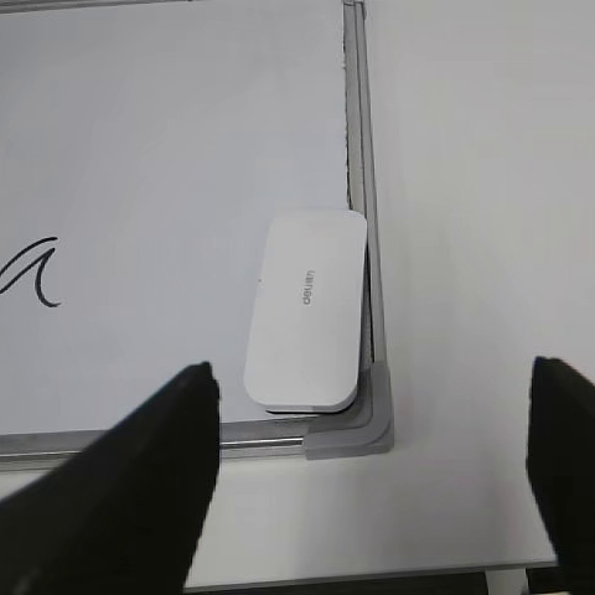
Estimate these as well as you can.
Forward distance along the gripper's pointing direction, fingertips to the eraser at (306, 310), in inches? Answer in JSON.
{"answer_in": 8.1}

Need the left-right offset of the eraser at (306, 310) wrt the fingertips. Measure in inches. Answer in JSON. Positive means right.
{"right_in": -1.3}

